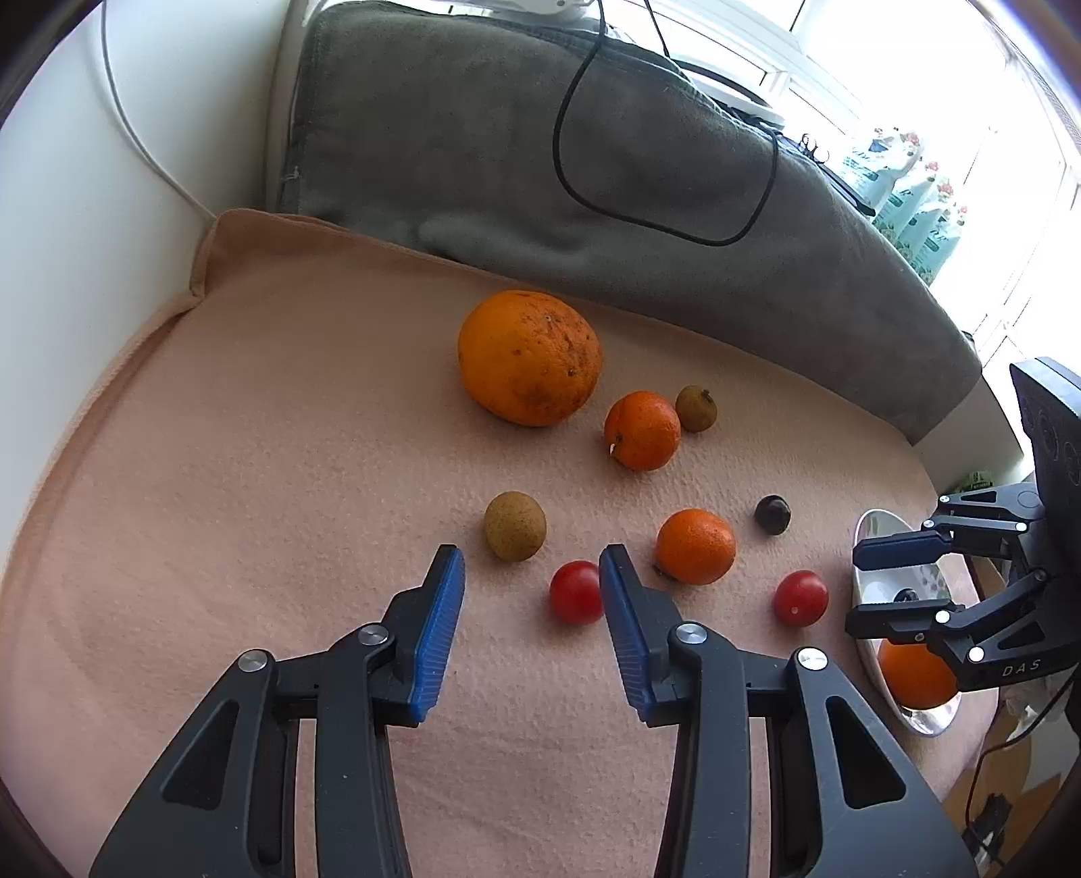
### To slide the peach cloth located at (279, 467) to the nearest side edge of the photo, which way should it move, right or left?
left

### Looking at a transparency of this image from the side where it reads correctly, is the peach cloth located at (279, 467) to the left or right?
left

